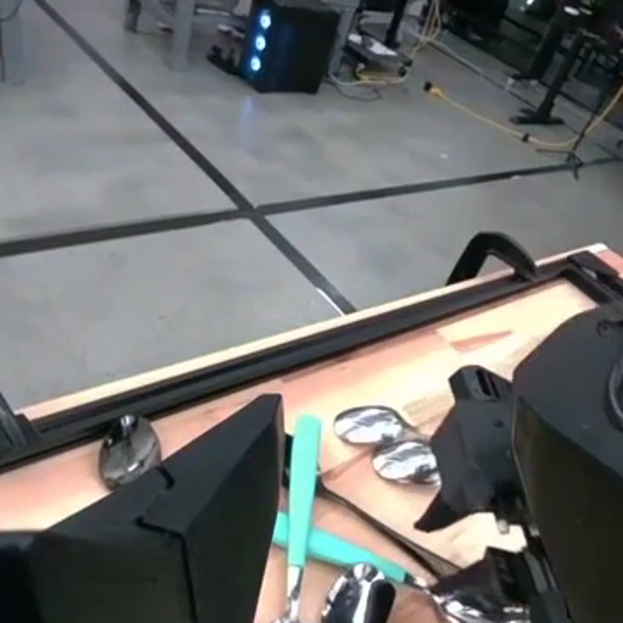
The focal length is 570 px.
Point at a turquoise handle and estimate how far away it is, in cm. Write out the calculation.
Location: (309, 427)
Edges: (295, 565), (308, 416)
Size in the image = √((308 − 295)² + (565 − 416)²) = 150 px
Actual size ≈ 10.3 cm
Distance from the camera = focal length × actual size ÷ size in the image = 570 × 10.3 ÷ 150 = 39.1 cm
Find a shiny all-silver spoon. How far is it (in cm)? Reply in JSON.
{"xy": [128, 448], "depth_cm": 36.7}
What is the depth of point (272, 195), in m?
2.408
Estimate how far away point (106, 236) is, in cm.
187.2
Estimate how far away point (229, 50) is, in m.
3.341
